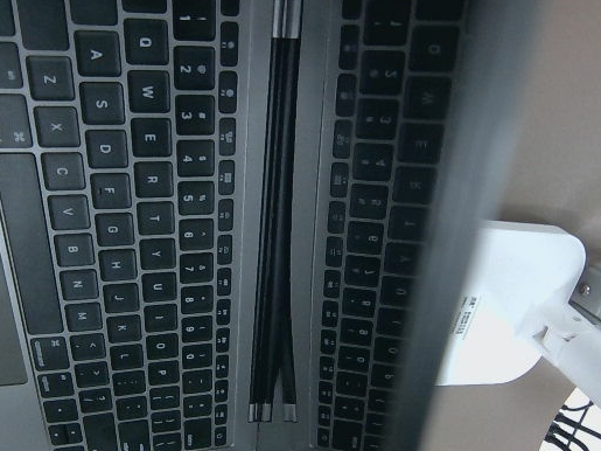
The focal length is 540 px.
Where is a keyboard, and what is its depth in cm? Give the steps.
Pixel: (104, 77)
Edges: (4, 221), (235, 221)
Apparent size = 235 - 4 = 231 px
True size ≈ 10.5 cm
Distance from the camera = focal length · true size / apparent size = 540 · 10.5 / 231 = 24.5 cm
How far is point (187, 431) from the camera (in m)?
0.33
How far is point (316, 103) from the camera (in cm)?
24.9
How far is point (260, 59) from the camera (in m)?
0.23
